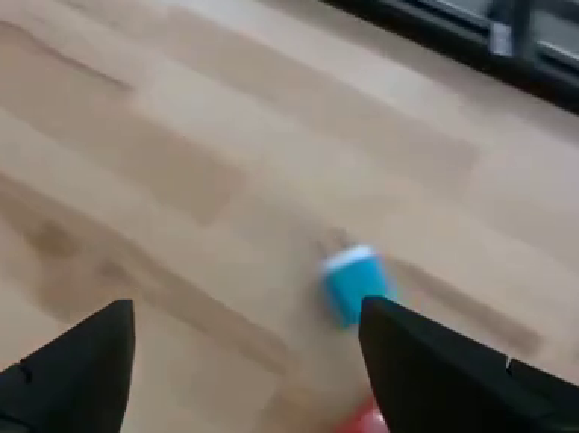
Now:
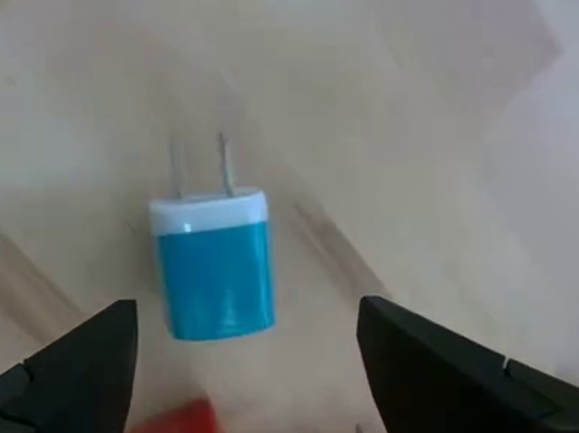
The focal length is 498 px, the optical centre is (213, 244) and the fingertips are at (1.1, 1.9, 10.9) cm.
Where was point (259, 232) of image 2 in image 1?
[375, 262]
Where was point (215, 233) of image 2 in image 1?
[353, 268]
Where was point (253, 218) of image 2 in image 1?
[367, 254]
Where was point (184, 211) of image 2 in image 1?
[331, 260]
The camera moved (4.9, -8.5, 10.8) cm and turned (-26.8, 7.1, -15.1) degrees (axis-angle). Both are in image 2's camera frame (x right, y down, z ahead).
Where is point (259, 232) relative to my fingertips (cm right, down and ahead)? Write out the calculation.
Match in image 1: (375, 262)
Lens distortion: small
With the camera's turn undone = (375, 262) rotated by (26.8, -7.1, 15.1) degrees = (340, 59)
Disparity in y = 59 − 232 = -173 px
Pixels from centre = 59 − 244 = -185 px
Depth = (focal length × move down − pixels from centre × move ahead) / disparity = (498 × (-8.5) − (-185) × 10.8) / (-173) = (-4233 − (-1998)) / (-173) = -2235 / (-173) = 12.9 cm
Right of the camera = (x − centre x) × depth / focal length = (259 − 213) × 12.9 / 498 = 1.2 cm
Down from the camera = (y − centre y) × depth / focal length = (232 − 244) × 12.9 / 498 = -0.3 cm
From the fingertips = (right, down, depth) − fingertips = (1.2, -0.3, 12.9) − (1.1, 1.9, 10.9) = (0.1, -2.2, 2.0) cm
Between the fingers? no
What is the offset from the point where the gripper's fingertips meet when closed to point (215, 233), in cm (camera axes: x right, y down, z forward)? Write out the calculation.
Match in image 1: (353, 268)
Lens distortion: small
With the camera's turn undone = (353, 268) rotated by (26.8, -7.1, 15.1) degrees = (316, 58)
Disparity in y = 58 − 233 = -175 px
Pixels from centre = 58 − 244 = -186 px
Depth = (focal length × move down − pixels from centre × move ahead) / disparity = (498 × (-8.5) − (-186) × 10.8) / (-175) = (-4233 − (-2008.8)) / (-175) = -2224.2 / (-175) = 12.7 cm
Right of the camera = (x − centre x) × depth / focal length = (215 − 213) × 12.7 / 498 = 0.1 cm
Down from the camera = (y − centre y) × depth / focal length = (233 − 244) × 12.7 / 498 = -0.3 cm
From the fingertips = (right, down, depth) − fingertips = (0.1, -0.3, 12.7) − (1.1, 1.9, 10.9) = (-1.0, -2.2, 1.8) cm
Between the fingers? no
